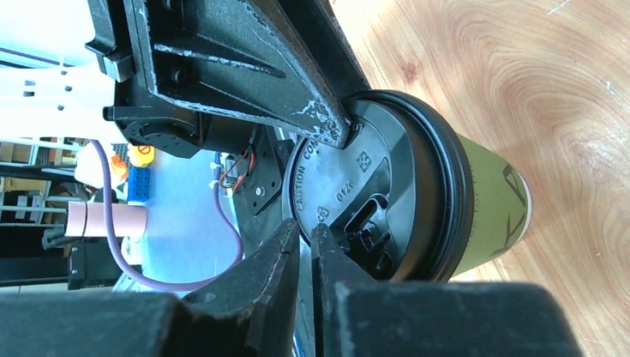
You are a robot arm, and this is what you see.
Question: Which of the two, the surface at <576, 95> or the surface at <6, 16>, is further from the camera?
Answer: surface at <6, 16>

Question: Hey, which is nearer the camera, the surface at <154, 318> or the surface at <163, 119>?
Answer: surface at <154, 318>

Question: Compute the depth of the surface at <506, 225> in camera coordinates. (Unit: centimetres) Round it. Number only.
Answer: 16

